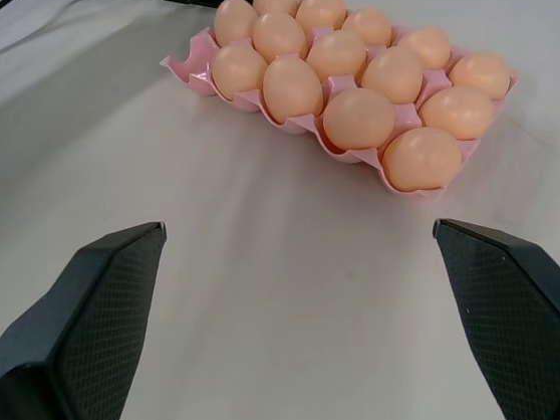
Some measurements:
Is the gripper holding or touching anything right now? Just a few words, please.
Nothing, it's empty

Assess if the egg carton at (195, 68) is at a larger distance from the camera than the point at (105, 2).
no

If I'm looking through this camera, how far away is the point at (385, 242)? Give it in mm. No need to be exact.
around 226 mm

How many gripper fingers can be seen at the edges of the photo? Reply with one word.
Two

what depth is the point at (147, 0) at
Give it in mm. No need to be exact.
around 394 mm

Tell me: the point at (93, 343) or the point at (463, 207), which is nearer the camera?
the point at (93, 343)

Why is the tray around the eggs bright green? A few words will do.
It's pink, not green

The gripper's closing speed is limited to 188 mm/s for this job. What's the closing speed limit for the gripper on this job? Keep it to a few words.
188 mm/s

